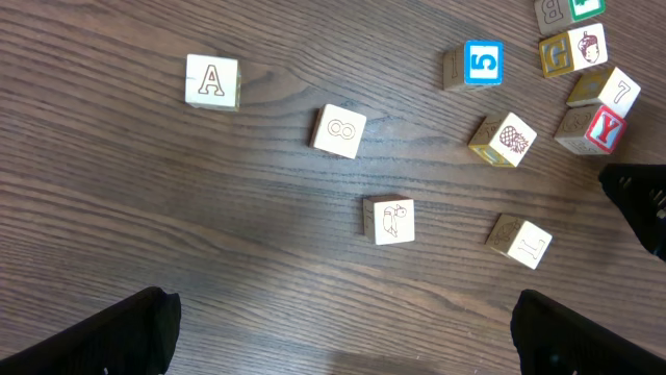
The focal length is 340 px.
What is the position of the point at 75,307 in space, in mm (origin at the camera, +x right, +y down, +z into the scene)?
(-181, 83, 234)

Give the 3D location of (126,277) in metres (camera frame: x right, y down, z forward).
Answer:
(-0.148, 0.063, 0.238)

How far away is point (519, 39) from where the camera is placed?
27.7 centimetres

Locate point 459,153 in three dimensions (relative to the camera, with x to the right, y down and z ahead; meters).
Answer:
(0.102, -0.029, 0.277)

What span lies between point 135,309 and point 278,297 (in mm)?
185

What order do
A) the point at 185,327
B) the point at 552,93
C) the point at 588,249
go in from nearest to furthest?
the point at 185,327, the point at 552,93, the point at 588,249

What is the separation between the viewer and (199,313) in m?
0.25

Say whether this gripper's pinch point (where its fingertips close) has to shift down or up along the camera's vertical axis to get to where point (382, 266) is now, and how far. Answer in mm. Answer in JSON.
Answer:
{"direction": "down", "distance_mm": 29}

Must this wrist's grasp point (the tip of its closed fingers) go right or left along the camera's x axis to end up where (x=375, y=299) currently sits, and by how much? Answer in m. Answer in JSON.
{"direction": "right", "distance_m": 0.034}

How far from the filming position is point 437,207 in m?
0.28

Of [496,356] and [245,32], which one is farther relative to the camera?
[496,356]

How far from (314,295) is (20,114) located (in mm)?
235

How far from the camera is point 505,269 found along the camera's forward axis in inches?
11.63

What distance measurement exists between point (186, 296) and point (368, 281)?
0.455 ft

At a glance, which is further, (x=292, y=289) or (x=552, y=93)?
(x=552, y=93)

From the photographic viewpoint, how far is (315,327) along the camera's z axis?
268 millimetres

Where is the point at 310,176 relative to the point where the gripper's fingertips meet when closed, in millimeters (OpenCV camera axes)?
(-17, -43, 161)

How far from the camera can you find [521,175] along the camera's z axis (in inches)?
11.40

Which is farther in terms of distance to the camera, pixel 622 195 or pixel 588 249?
pixel 588 249

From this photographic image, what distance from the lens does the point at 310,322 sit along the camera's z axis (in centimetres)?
26.7

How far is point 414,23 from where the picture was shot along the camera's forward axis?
0.852 ft

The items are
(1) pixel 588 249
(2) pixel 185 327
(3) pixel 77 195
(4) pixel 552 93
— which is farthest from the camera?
(1) pixel 588 249

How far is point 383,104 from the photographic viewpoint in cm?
26.1

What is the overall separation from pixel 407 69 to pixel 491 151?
0.297ft

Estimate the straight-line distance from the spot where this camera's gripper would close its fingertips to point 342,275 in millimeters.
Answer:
176

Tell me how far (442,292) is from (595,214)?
0.16m

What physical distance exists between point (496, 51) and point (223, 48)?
19.5 centimetres
